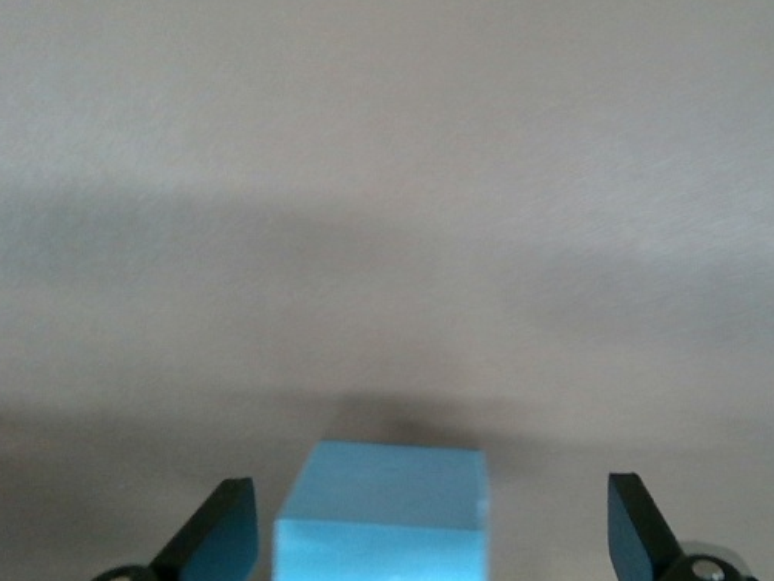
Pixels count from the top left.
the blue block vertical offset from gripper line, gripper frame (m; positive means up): -0.01
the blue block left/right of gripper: left
